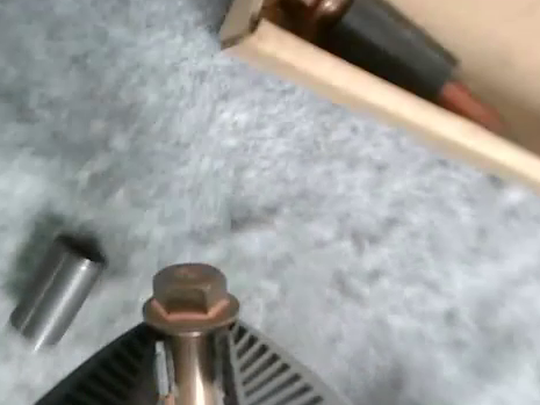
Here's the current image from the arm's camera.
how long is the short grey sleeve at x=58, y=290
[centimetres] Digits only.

3.7

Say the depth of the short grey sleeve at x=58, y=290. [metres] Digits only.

0.157

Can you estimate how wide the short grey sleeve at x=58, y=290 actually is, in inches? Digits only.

0.7

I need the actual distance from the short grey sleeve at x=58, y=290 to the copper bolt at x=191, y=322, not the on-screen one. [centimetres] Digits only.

5.6

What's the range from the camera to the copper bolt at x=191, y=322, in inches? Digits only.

4.7

